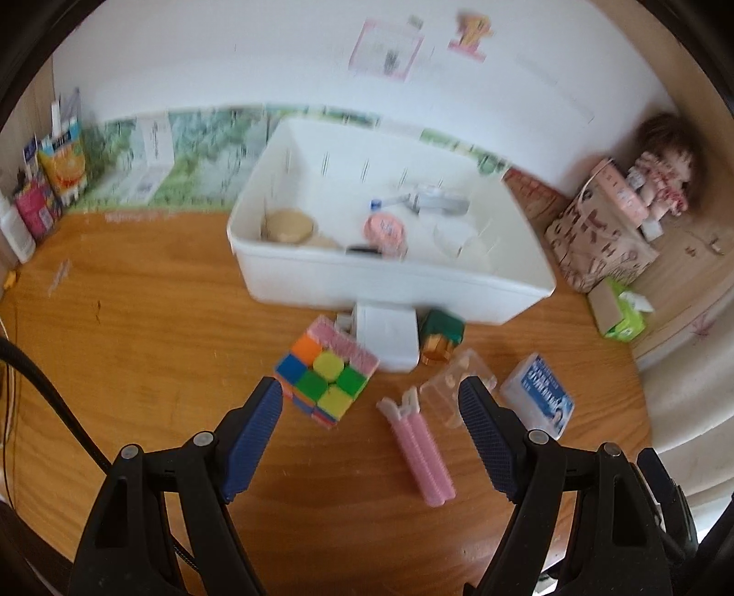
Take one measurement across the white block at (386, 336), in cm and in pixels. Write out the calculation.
Physical size ~ 5.7 cm
Edge pixels: (386, 306), (386, 371)
Size in the image = 371 - 306 = 65 px
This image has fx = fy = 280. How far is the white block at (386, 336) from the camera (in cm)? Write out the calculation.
Depth = focal length * physical size / size in the image = 280 * 5.7 / 65 = 24.6 cm
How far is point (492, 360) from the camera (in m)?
0.290
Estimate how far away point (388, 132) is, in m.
0.329
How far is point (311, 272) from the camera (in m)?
0.210
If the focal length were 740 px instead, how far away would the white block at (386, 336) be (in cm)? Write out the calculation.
Depth = focal length * physical size / size in the image = 740 * 5.7 / 65 = 64.9 cm
